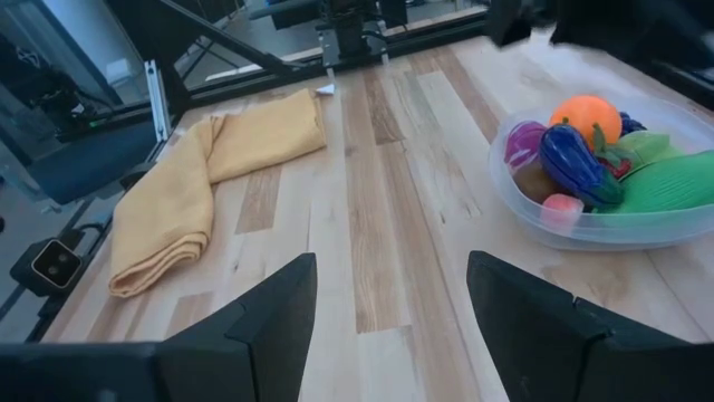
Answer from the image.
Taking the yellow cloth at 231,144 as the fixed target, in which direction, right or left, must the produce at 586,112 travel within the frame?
left
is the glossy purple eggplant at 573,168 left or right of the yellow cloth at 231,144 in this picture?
right
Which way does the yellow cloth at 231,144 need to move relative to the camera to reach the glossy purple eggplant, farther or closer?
closer
